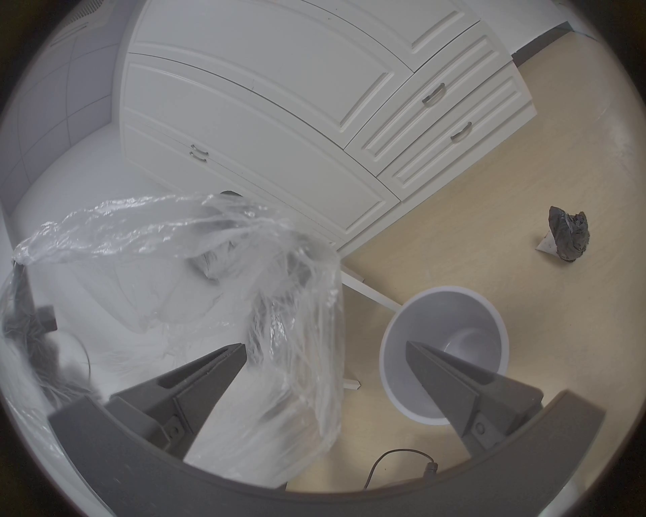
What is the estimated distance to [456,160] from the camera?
22.29 inches

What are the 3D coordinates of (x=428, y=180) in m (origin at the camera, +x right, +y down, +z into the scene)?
(0.466, -0.348, 0.665)

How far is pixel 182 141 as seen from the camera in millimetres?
635

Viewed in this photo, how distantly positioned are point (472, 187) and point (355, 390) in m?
0.912

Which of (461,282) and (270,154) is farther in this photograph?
(270,154)

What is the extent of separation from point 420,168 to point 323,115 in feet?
1.480

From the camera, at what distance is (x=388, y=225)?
91.0cm

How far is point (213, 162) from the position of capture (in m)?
0.733

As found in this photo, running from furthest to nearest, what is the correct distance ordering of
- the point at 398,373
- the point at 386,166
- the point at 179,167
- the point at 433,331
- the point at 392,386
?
the point at 179,167, the point at 386,166, the point at 433,331, the point at 398,373, the point at 392,386

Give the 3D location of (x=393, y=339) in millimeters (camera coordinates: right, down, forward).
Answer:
(146, 167, 330)

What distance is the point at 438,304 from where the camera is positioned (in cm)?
30.0

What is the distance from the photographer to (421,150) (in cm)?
57.6

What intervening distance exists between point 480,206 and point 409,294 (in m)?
0.419

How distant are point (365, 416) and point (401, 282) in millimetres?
518

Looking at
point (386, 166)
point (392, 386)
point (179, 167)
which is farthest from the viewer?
point (179, 167)

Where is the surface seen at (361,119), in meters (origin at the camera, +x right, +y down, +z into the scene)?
(0.141, -0.513, 0.530)

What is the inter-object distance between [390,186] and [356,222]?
27.0 centimetres

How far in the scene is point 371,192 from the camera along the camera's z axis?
0.769 m

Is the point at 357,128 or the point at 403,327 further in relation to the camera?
the point at 357,128

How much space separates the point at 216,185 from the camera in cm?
84.6

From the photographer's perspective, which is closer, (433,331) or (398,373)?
(398,373)

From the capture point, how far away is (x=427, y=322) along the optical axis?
33.9 centimetres

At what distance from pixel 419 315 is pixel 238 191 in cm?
97.6
